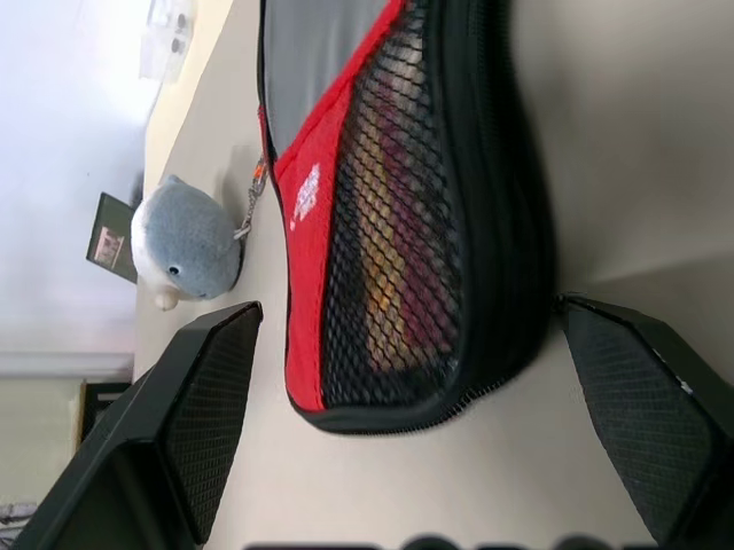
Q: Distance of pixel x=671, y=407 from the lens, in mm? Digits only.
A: 66
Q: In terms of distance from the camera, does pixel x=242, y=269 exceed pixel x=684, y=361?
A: yes
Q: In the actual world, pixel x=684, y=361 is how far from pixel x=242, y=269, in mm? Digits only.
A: 286
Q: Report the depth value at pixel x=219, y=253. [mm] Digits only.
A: 300
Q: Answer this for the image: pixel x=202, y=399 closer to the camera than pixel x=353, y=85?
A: yes
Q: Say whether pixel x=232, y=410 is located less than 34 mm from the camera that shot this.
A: no
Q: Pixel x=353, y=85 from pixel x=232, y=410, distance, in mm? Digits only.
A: 112
